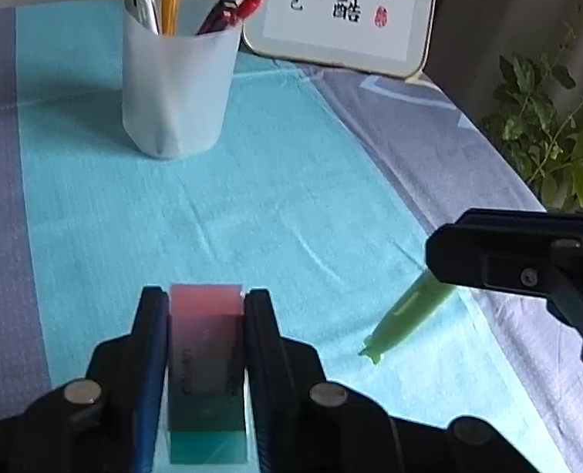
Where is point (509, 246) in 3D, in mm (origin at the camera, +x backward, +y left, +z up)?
(-126, -63, -4)

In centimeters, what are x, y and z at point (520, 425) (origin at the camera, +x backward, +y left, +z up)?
(-24.6, -14.1, -11.5)

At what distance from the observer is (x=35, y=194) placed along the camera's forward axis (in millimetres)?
261

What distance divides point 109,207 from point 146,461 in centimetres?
22.2

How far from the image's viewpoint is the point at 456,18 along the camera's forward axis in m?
0.915

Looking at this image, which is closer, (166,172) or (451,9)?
(166,172)

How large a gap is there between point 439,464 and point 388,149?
0.328 meters

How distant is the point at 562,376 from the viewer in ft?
0.904

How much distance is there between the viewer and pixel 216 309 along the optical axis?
0.392 feet

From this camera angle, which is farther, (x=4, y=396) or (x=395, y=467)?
(x=4, y=396)

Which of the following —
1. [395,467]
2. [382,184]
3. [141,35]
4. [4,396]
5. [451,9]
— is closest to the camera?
[395,467]

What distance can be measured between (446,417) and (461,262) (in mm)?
141

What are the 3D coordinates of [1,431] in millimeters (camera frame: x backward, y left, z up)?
(-69, 51, -38)

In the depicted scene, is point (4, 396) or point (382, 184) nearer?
point (4, 396)

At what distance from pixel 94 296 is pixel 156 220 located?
0.210 ft

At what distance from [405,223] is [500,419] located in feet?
0.493

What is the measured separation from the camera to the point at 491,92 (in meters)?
0.869

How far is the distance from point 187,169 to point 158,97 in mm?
56

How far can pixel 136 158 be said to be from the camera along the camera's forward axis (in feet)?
0.999

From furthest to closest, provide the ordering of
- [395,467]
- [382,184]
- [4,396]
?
[382,184] → [4,396] → [395,467]

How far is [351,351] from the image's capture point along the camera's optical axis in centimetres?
25.4

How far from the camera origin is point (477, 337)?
28.0cm

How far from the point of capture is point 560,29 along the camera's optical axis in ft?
2.272
